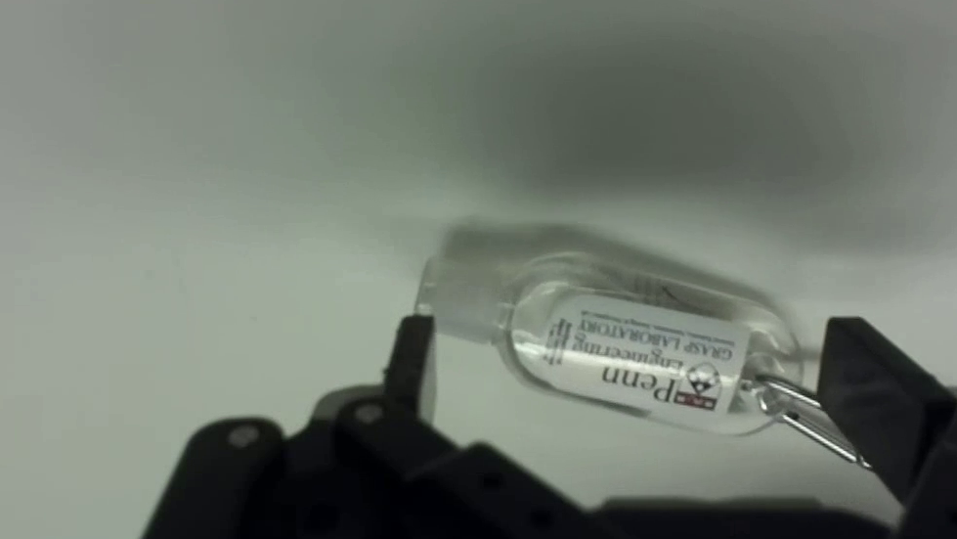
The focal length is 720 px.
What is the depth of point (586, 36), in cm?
17.4
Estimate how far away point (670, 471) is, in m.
0.216
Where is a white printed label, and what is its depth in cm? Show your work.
Pixel: (637, 355)
Edges: (545, 337), (738, 380)
Size in the image = sqrt((738 - 545)^2 + (380 - 337)^2) = 198 px
Physical size ≈ 4.8 cm
Depth = focal length * physical size / size in the image = 720 * 4.8 / 198 = 17.5 cm
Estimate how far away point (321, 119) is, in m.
0.195
